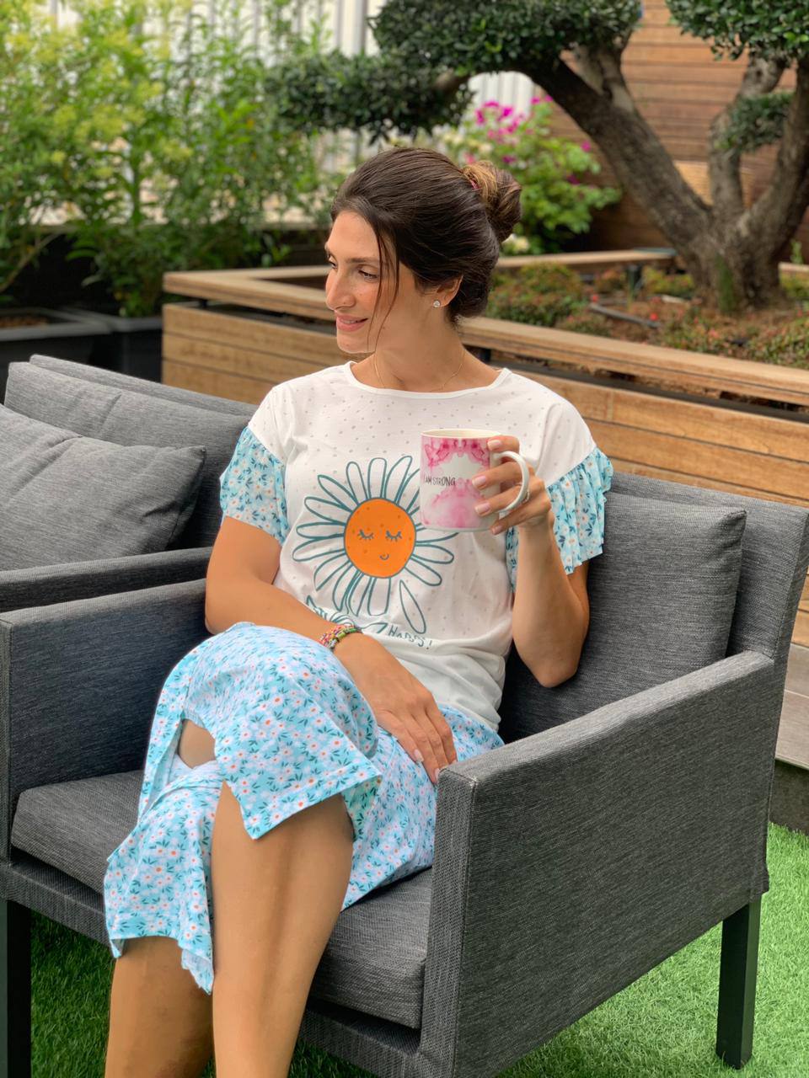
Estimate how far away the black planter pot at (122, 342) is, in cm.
512.5
